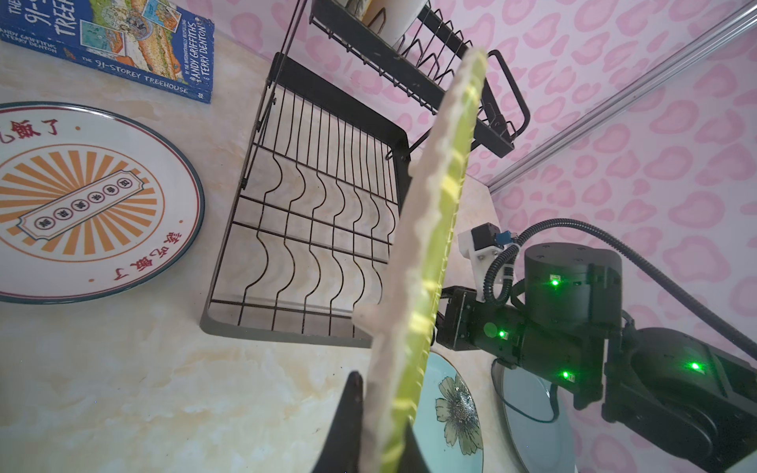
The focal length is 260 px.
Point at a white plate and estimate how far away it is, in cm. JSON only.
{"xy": [103, 201], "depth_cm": 27.4}
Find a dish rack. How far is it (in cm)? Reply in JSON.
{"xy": [324, 181], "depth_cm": 45.9}
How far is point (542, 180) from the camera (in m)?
0.79
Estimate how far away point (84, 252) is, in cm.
25.0
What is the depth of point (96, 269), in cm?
24.9
